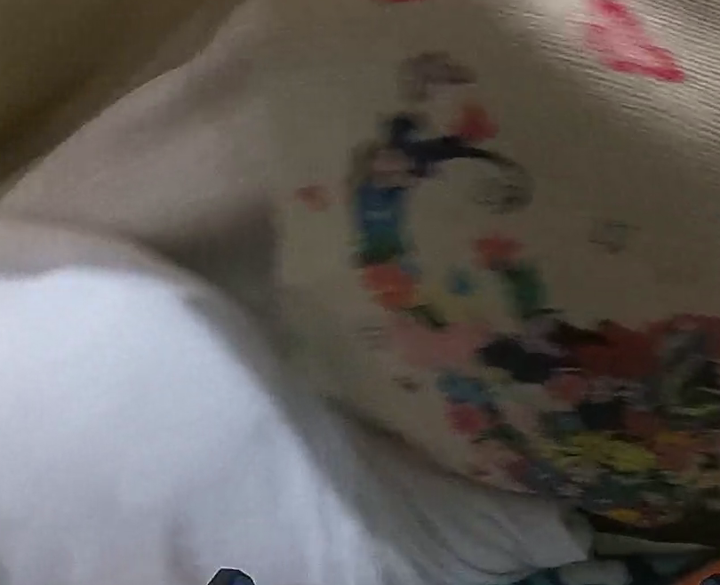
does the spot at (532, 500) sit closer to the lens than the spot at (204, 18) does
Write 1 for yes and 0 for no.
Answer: 1
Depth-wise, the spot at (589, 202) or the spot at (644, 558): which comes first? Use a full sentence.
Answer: Comparing how far the spot at (589, 202) and the spot at (644, 558) are from the camera, the nearer is the spot at (589, 202).
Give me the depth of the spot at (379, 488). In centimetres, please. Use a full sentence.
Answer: The picture puts the spot at (379, 488) at a depth of 20.9 centimetres.
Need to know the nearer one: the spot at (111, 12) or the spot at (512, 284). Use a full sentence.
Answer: Of the spot at (111, 12) and the spot at (512, 284), the one in front from the camera's view is the spot at (512, 284).
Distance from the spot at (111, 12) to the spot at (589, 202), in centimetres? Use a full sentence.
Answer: The real-world distance between the spot at (589, 202) and the spot at (111, 12) is approximately 23.5 centimetres.
